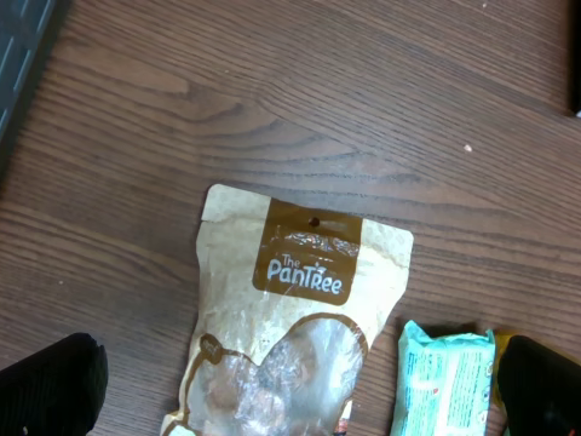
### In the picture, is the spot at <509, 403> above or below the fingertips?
below

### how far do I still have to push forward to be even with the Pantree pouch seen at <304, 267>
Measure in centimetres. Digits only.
15.7

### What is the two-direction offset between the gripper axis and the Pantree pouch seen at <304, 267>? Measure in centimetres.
right 1.0 and down 7.6

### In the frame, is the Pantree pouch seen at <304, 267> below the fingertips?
no

